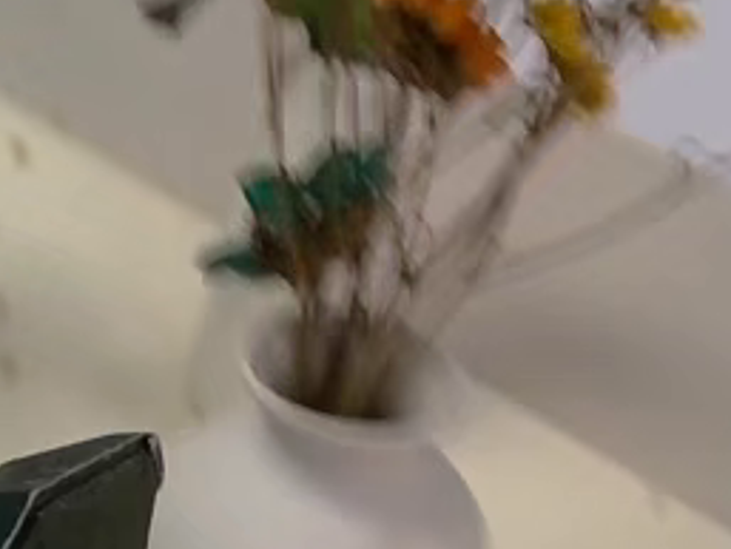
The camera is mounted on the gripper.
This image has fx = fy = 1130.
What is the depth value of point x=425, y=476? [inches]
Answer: 9.2in
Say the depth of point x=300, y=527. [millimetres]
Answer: 219mm
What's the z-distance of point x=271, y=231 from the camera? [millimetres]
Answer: 235mm
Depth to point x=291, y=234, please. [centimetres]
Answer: 23.2cm
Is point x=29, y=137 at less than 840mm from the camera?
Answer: yes
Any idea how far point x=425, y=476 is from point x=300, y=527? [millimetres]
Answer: 30mm
